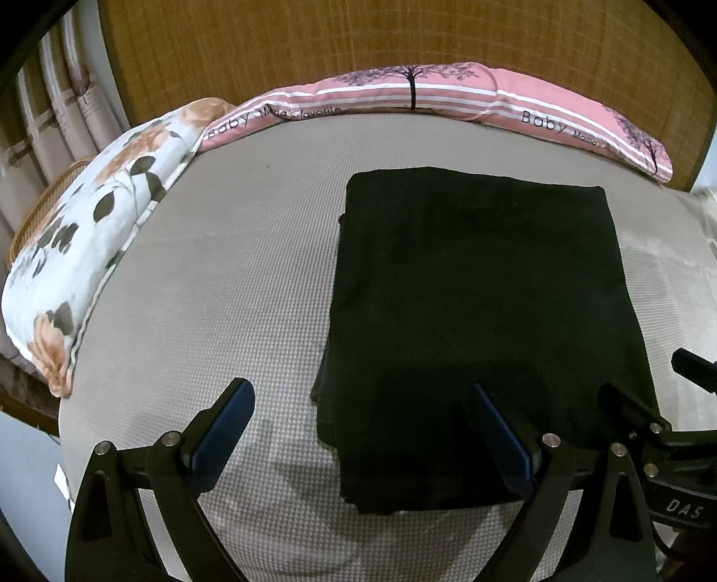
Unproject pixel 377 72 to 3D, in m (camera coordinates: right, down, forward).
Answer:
(0.036, -0.406, 0.354)

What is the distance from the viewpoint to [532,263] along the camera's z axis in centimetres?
17.0

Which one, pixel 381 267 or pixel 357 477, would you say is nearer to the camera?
pixel 357 477

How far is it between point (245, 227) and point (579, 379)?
1.074 ft

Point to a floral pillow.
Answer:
[90, 251]

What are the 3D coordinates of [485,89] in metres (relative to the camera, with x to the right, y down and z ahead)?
(0.213, -0.357, 0.314)

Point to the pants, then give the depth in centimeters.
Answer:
[480,323], 15.6 centimeters

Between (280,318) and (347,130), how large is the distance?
1.063 ft

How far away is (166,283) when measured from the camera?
0.243m

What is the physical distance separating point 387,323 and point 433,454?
75 millimetres

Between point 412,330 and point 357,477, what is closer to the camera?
point 357,477

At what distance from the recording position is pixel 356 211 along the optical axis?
0.169m

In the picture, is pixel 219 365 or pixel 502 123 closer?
pixel 219 365

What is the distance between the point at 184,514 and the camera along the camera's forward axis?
40mm

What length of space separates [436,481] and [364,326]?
0.091 m

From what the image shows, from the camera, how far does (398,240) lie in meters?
0.167

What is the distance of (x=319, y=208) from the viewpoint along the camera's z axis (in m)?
0.270

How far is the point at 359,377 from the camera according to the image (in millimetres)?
140

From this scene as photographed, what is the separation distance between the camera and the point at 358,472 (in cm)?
11.2

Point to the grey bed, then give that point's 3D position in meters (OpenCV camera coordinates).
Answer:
[215,287], at (-0.129, -0.018, 0.231)
